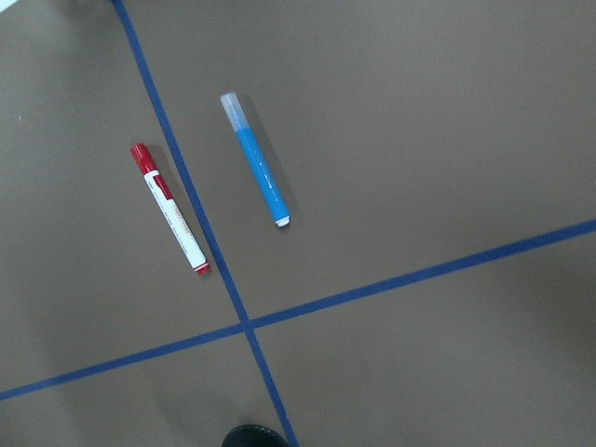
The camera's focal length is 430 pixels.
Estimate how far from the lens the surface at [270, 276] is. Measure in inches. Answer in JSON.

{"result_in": 17}

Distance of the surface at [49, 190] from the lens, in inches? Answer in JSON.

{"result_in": 19}

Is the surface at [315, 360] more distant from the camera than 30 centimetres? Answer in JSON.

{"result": true}

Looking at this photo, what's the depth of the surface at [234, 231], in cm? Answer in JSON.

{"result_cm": 43}

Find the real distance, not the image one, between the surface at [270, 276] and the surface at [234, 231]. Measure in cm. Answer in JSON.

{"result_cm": 6}

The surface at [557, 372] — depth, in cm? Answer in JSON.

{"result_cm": 36}

